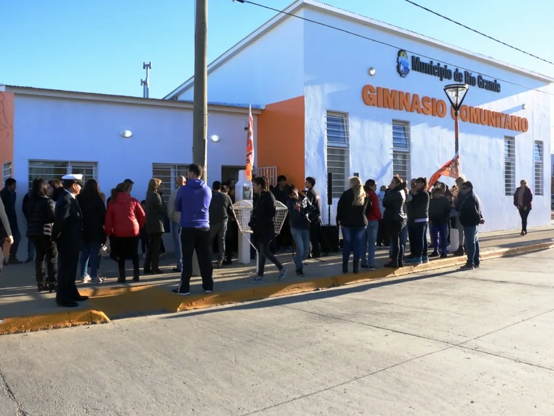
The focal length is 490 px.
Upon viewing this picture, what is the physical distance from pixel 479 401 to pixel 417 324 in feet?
7.37

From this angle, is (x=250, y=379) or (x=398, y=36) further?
(x=398, y=36)

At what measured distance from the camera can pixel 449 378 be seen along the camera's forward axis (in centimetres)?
425

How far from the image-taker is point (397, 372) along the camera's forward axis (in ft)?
14.4

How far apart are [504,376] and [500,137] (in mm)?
16443

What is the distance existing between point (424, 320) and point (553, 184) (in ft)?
177

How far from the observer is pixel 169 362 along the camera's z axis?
472 cm

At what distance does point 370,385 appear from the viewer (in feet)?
13.5

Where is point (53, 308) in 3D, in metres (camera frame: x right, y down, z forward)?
(-2.89, 1.30, 6.36)

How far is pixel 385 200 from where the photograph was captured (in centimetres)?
961

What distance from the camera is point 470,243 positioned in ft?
33.6

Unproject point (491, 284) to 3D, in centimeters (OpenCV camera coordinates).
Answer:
(373, 133, 856)

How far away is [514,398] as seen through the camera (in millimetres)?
3817

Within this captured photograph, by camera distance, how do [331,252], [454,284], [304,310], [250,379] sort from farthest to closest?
1. [331,252]
2. [454,284]
3. [304,310]
4. [250,379]

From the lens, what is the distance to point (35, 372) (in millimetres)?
4437

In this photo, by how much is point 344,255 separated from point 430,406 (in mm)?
5540

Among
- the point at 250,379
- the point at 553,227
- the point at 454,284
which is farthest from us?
the point at 553,227

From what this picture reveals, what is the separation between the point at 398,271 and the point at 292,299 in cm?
304

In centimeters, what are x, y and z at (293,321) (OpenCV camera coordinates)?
(20, 144, 624)

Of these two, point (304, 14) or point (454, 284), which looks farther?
point (304, 14)

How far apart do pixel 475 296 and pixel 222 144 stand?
780 cm

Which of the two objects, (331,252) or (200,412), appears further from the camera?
(331,252)

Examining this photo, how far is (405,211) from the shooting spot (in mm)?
10694
